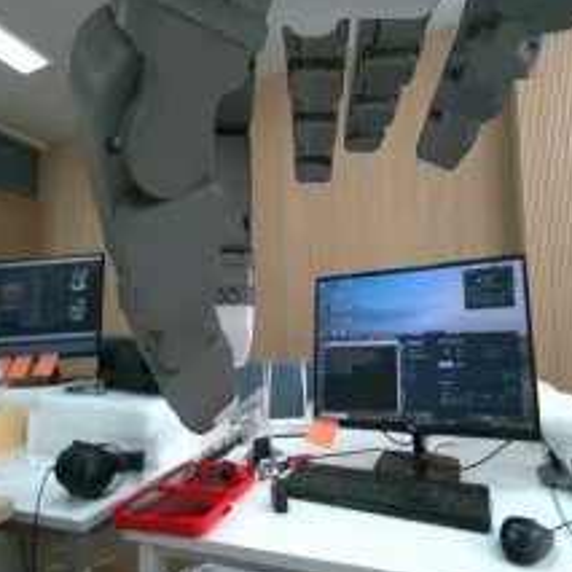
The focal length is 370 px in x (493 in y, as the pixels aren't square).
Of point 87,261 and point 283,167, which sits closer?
point 87,261

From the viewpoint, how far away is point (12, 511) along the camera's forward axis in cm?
77.4

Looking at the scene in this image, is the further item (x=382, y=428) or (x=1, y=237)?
(x=1, y=237)

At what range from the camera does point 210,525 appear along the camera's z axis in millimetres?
691

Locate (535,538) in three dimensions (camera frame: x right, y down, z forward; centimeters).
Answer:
(38.7, 29.5, 56.0)

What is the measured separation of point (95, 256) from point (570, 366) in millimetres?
2506

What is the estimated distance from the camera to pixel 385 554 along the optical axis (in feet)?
1.955

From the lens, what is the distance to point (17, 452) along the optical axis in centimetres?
124.2

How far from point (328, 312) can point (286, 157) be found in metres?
2.180

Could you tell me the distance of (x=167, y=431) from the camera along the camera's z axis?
106.4cm

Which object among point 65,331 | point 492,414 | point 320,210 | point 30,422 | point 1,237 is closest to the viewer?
point 492,414

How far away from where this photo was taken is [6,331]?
1.534 m

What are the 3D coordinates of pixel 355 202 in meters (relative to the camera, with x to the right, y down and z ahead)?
(0.538, -0.483, 2.830)

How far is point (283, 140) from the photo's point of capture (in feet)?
10.114

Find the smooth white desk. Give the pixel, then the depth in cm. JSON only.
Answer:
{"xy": [315, 549], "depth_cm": 61.9}

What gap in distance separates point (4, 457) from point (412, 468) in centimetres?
125.5

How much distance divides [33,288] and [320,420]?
4.287 ft

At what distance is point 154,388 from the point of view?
3.680 ft
